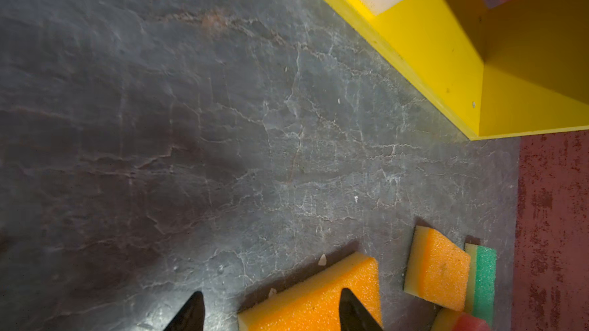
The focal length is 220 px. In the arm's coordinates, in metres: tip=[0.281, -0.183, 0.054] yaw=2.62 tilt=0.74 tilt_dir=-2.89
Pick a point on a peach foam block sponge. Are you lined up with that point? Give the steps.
Peach foam block sponge: at (437, 276)
Where the gripper would land, going straight down: (226, 267)
Gap right in the picture ≈ 0.229 m
Gap up in the picture ≈ -0.049 m
Picture right, in the arm's axes = (cos(yaw), sin(yaw)) = (cos(2.62), sin(2.62)) = (-0.867, 0.498)
Picture up, in the arm's axes = (-sin(yaw), cos(yaw)) = (-0.498, -0.867)
Move = gap right * picture right + gap up * picture up = 0.229 * (-0.867, 0.498) + (-0.049) * (-0.498, -0.867) = (-0.174, 0.157) m
Target = tip + move = (0.281, -0.183) + (-0.174, 0.157) = (0.107, -0.026) m
Length of the move = sqrt((-0.174)^2 + 0.157^2) = 0.234 m
Lined up (within 0.02 m)? 0.234 >= 0.02, so no
